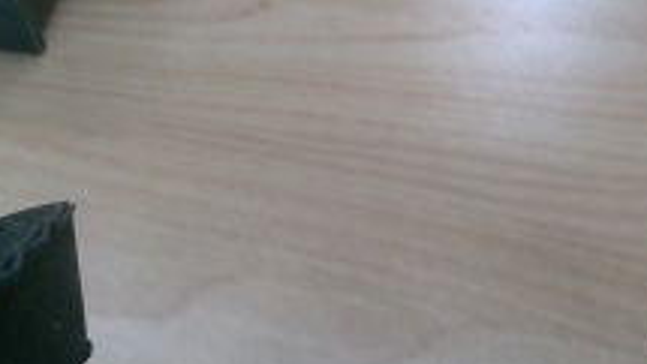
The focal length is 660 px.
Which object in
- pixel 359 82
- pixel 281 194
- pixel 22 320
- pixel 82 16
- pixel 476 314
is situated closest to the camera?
pixel 22 320

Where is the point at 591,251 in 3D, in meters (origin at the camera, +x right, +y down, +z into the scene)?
(0.062, 0.016, 0.151)

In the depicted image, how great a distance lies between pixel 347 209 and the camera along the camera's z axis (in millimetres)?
160

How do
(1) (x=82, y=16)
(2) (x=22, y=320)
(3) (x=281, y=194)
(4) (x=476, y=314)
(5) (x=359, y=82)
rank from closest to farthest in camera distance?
(2) (x=22, y=320) → (4) (x=476, y=314) → (3) (x=281, y=194) → (5) (x=359, y=82) → (1) (x=82, y=16)

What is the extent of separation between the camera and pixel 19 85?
0.190 meters

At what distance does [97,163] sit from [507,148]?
0.349ft

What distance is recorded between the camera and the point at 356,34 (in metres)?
0.197

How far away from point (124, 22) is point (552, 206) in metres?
0.138

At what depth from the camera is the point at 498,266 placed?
0.490 feet

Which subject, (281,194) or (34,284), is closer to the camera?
(34,284)

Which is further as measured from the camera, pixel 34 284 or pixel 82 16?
pixel 82 16

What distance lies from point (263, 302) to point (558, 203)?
75 mm

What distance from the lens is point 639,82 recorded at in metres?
0.181

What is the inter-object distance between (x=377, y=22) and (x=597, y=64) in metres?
0.064

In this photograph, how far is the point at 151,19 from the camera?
0.205m

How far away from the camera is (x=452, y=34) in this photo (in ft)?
0.641

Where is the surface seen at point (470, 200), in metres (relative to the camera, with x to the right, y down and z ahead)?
(0.036, 0.004, 0.160)

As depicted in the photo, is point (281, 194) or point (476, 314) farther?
point (281, 194)

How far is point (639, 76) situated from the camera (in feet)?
0.598

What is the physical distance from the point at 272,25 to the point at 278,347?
0.103 metres

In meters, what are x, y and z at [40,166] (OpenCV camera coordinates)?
(-0.075, -0.004, 0.171)

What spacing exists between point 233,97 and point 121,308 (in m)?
0.067

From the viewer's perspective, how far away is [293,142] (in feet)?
0.566
